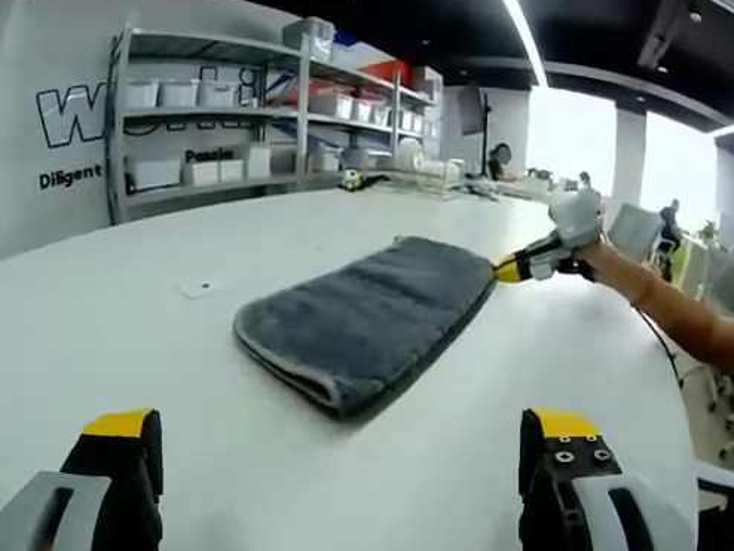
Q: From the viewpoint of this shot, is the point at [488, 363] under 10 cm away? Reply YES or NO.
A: NO
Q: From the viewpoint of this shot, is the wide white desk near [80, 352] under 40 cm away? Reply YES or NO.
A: YES
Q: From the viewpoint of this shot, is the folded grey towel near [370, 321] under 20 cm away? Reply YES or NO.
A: NO
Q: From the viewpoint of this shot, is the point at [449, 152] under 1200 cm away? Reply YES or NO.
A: YES
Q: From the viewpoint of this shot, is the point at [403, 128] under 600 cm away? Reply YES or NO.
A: YES
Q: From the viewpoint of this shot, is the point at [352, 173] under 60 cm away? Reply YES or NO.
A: NO
